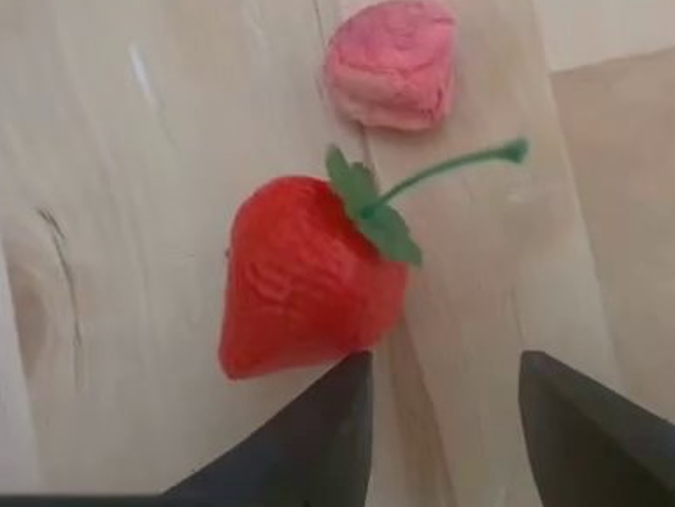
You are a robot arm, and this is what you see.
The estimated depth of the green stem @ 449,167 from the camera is 135 millimeters.
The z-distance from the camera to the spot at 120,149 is 146 millimeters.
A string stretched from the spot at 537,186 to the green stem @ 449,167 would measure 22 millimeters.
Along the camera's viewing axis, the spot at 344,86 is 128 millimeters out.
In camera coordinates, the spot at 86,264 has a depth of 144 millimeters.
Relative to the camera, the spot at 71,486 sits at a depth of 139 millimeters.
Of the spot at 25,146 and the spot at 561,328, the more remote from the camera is the spot at 25,146.
